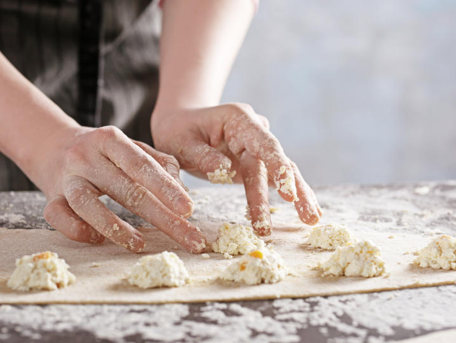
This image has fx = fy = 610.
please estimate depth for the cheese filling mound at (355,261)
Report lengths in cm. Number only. 46.0
